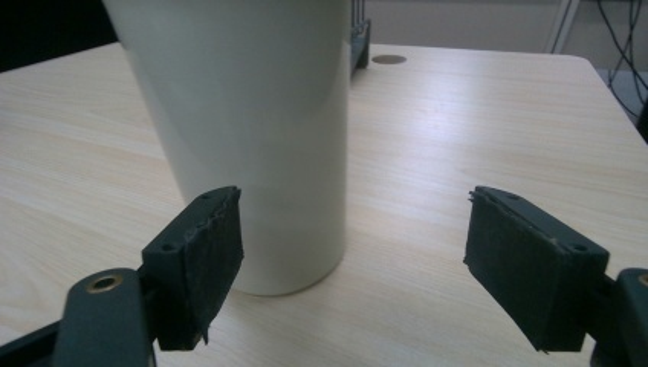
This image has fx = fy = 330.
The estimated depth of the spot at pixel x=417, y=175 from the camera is 25.9 cm.
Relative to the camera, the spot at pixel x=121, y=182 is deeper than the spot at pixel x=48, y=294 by 8.5 cm.
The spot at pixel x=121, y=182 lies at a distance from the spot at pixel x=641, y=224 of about 36.6 cm.
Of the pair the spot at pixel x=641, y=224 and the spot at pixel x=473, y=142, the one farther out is the spot at pixel x=473, y=142.
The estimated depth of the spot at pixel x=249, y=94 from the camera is 11.1 cm.
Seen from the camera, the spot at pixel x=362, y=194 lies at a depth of 24.2 cm.
